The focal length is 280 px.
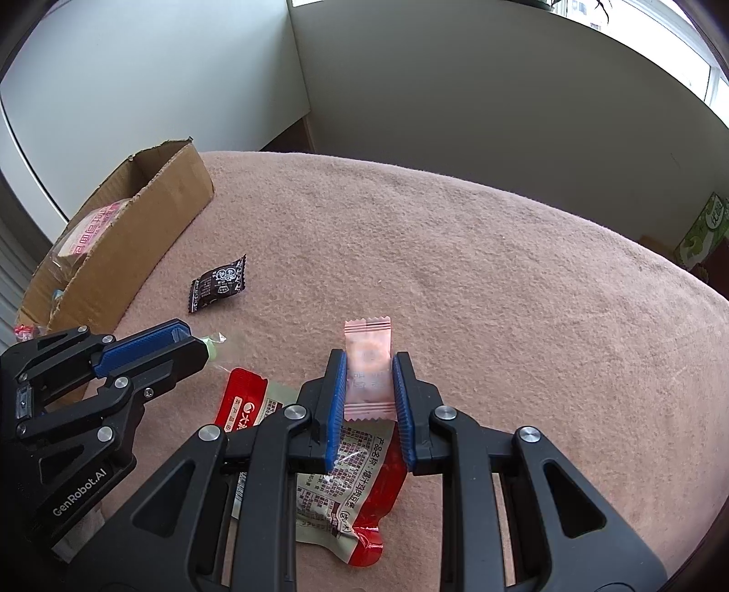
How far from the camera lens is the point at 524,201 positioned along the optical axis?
18.5 cm

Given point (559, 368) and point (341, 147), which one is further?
point (341, 147)

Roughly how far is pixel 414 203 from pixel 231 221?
0.144 metres

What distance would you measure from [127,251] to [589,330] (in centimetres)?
32.0

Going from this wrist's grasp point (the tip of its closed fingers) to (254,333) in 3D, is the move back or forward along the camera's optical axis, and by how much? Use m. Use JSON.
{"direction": "forward", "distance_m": 0.021}

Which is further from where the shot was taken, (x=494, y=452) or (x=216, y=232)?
(x=216, y=232)

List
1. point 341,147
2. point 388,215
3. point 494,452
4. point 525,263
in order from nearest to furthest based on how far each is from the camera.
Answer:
1. point 494,452
2. point 525,263
3. point 388,215
4. point 341,147

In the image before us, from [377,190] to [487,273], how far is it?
0.103 meters

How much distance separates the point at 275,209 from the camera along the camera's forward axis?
208 mm

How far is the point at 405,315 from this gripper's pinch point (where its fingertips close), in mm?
34

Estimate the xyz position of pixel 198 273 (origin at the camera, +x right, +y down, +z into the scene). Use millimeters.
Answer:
(-122, -11, 180)

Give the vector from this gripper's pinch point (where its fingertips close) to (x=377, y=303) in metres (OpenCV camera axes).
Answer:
(0.006, -0.028, 0.023)

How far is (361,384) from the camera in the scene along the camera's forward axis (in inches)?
4.49

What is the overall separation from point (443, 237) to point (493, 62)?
1.611 feet

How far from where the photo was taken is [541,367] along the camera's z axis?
0.395 ft

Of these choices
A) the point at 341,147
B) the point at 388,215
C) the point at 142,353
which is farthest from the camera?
the point at 341,147

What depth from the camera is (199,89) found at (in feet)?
1.110

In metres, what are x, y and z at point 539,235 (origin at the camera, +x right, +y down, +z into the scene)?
(0.121, -0.036, 0.167)

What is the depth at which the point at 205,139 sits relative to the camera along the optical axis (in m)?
0.404

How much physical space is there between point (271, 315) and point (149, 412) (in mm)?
106

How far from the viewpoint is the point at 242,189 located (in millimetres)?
228

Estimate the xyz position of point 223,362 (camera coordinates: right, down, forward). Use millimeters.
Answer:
(-81, 42, 141)

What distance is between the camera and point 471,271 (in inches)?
6.18

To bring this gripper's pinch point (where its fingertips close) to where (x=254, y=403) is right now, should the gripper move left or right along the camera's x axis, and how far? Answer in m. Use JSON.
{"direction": "left", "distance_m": 0.057}

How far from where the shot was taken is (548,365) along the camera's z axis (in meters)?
0.120

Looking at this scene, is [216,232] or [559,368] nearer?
[559,368]

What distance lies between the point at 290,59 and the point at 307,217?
1.922 ft
